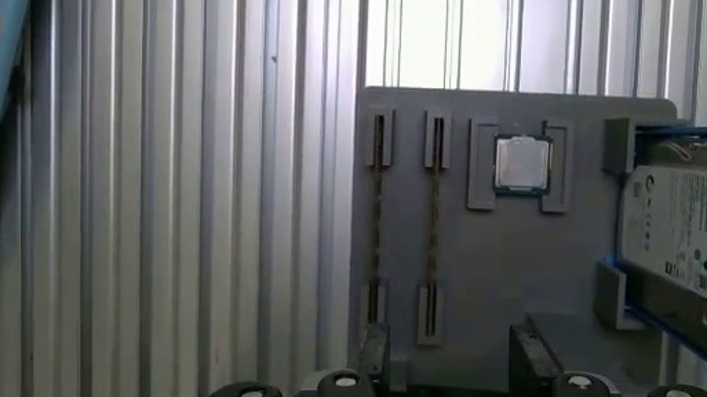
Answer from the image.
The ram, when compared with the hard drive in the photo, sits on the left.
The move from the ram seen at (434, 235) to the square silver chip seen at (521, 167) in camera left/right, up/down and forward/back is 2 in right, 2 in up and 0 in back.
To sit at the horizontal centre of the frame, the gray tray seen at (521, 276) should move left.
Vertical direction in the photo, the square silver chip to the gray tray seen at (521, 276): down.
